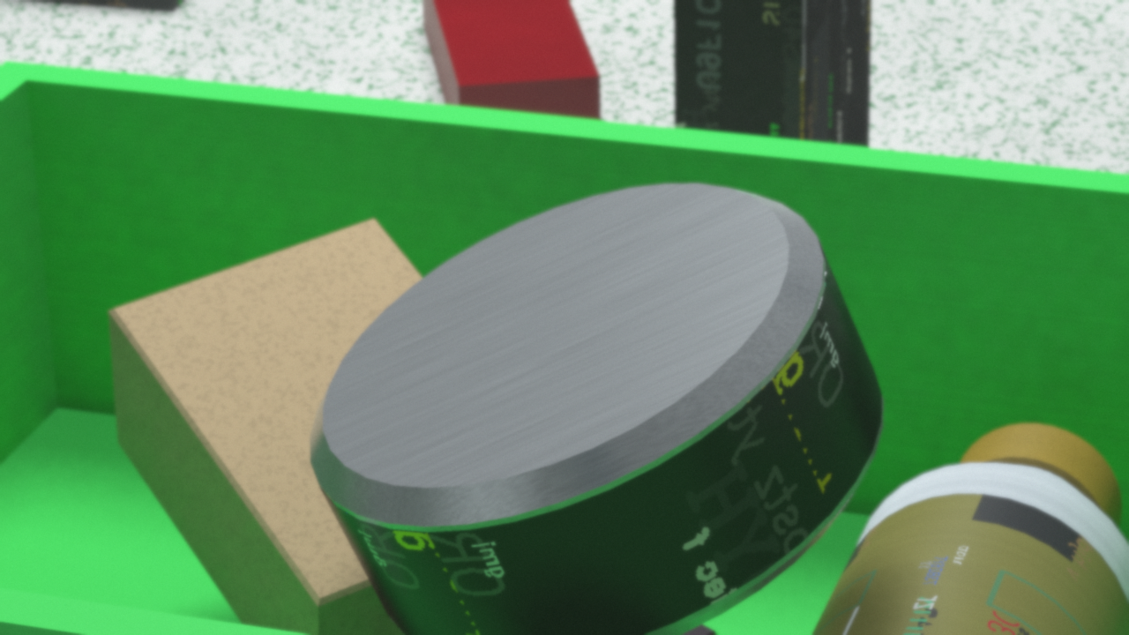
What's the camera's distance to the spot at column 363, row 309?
596 mm
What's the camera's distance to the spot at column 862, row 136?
800 mm
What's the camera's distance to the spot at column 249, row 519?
562 mm
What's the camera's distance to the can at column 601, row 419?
494 mm
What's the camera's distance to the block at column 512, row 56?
831 mm
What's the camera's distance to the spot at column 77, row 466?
677 mm
